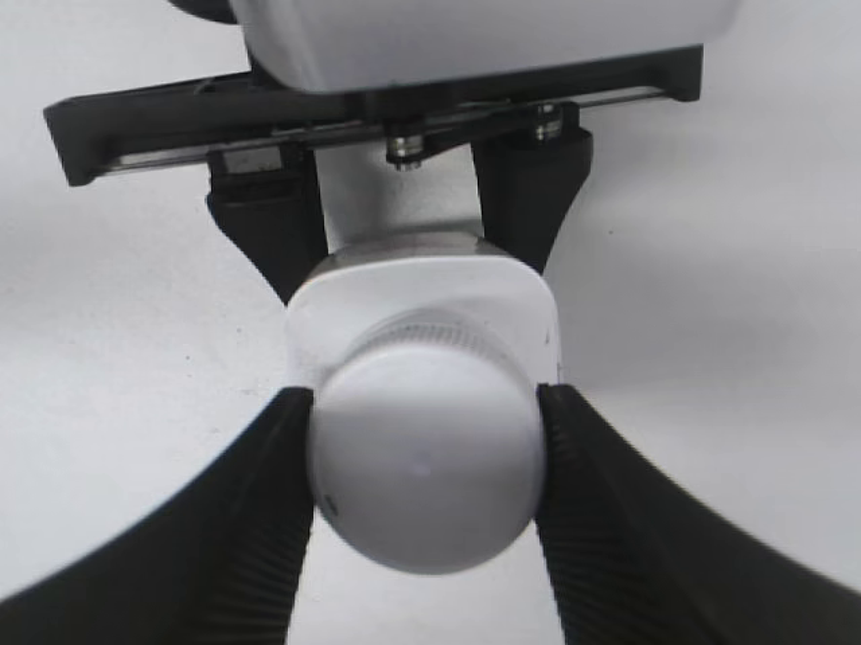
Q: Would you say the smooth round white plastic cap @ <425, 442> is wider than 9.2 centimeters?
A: no
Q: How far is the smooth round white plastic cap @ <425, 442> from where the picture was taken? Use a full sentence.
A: The z-distance from the camera to the smooth round white plastic cap @ <425, 442> is 10 centimeters.
